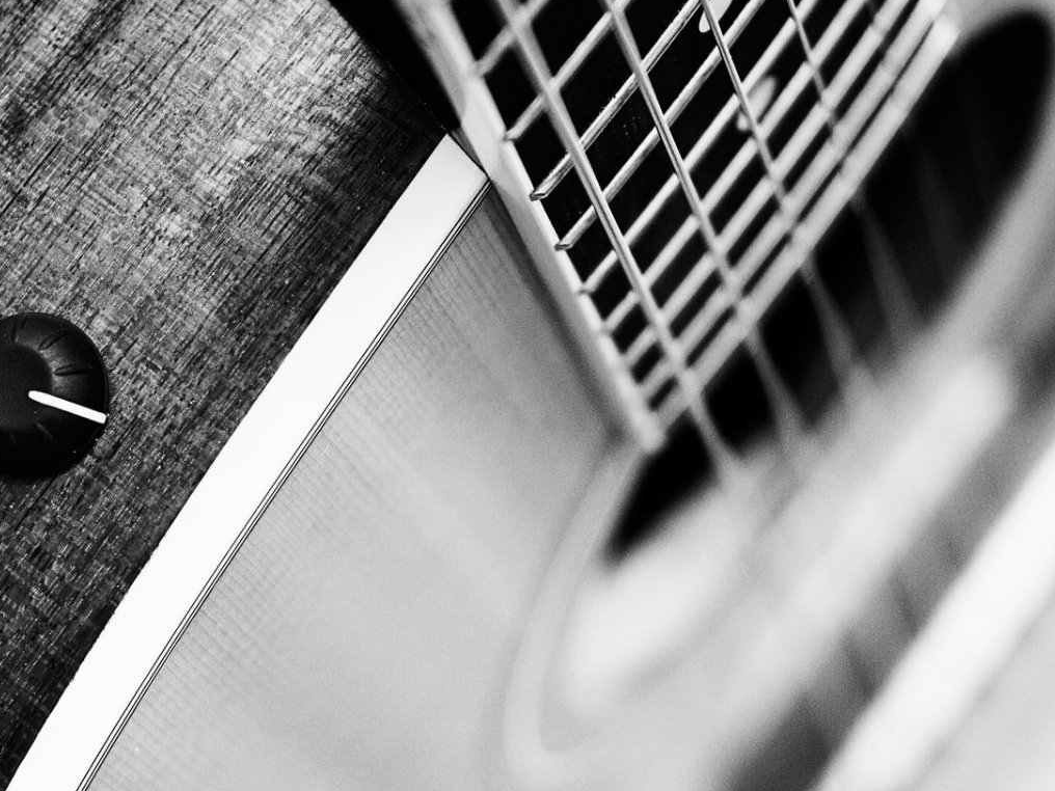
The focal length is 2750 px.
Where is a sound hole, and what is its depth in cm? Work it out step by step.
Pixel: (875, 257)
Endpoints: (620, 561), (1051, 30)
Size in the image = sqrt((1051 - 620)^2 + (561 - 30)^2) = 684 px
Actual size: about 9.0 cm
Distance from the camera = focal length * actual size / size in the image = 2750 * 9.0 / 684 = 36.2 cm
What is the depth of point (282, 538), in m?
0.297
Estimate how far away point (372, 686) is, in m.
0.312
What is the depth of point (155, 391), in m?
0.294
